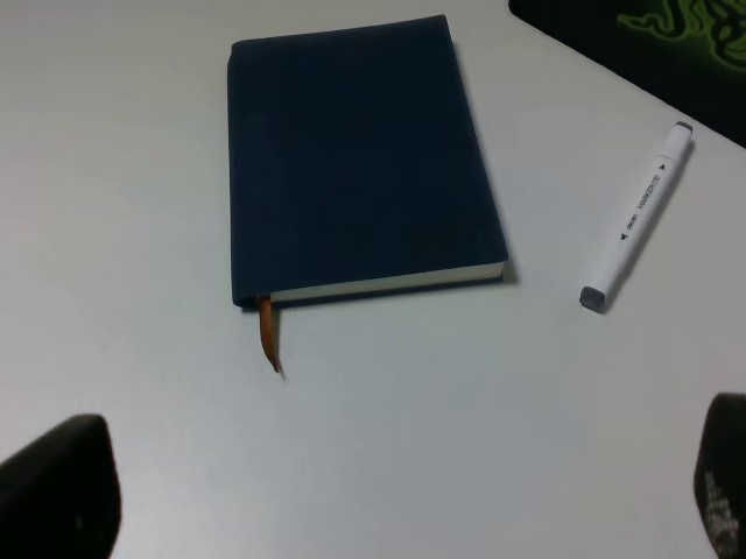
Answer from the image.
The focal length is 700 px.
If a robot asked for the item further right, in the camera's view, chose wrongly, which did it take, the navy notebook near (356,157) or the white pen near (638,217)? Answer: the navy notebook
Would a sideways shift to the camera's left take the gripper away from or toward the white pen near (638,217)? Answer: away from
